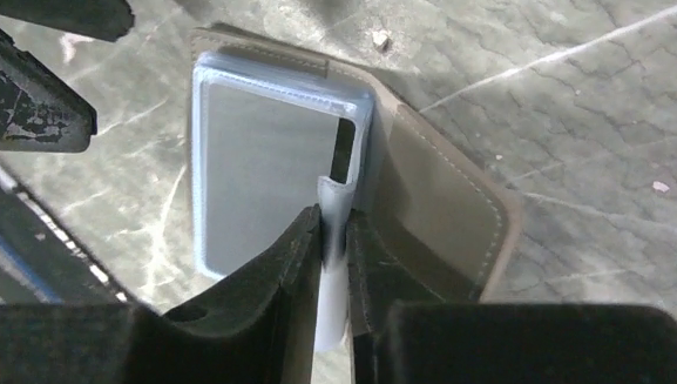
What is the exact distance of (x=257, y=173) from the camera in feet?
0.611

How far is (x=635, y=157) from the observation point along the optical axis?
0.150 metres

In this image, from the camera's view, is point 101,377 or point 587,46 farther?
point 587,46

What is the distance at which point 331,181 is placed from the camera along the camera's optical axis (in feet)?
0.556

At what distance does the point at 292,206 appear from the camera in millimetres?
188

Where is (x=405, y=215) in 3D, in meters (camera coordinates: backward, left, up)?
(-0.188, -0.025, -0.008)

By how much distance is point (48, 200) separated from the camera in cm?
30.6

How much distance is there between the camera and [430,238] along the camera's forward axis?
0.188 m

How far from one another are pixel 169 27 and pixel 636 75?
173 millimetres

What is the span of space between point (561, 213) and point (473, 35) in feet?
0.215

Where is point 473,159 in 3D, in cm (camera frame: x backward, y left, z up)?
(-17.4, -4.7, 1.1)

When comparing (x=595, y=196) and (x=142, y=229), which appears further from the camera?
(x=142, y=229)

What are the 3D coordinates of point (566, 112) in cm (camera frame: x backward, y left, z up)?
(-15.3, -7.0, 2.5)

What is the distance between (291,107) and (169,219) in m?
0.124

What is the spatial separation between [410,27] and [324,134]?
0.148 ft

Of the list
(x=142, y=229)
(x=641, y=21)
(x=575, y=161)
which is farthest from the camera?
(x=142, y=229)

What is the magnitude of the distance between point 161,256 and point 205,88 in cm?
13.4

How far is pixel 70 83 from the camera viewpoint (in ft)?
0.827

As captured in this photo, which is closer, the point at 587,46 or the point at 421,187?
the point at 587,46

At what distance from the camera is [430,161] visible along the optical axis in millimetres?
176

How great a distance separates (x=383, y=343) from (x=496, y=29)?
141mm

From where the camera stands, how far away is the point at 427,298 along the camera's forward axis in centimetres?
8.3

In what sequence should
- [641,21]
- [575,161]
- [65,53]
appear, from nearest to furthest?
1. [641,21]
2. [575,161]
3. [65,53]
